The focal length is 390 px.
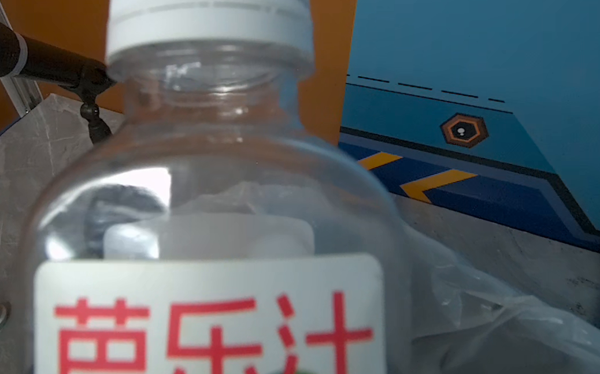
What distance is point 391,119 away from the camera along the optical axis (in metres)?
0.505

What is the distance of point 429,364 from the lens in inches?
8.64

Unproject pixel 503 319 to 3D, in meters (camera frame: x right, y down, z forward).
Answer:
(0.077, 0.047, 0.186)

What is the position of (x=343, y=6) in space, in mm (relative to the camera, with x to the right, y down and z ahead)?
(45, -185, 419)

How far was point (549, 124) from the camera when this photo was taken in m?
0.459

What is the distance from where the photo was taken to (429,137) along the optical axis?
0.508 metres

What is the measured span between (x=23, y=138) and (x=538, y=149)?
742 millimetres

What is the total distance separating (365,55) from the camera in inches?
17.90

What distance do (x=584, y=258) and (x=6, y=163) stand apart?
79.5 centimetres

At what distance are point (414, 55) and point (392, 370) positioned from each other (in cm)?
41.5

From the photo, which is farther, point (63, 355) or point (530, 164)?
point (530, 164)

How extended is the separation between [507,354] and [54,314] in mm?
180

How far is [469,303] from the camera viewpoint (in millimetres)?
191

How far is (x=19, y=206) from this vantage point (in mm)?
509

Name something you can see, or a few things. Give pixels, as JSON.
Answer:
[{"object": "guava juice bottle", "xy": [213, 332]}]

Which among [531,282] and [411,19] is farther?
[531,282]

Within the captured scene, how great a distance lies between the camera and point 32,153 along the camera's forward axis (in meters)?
0.576
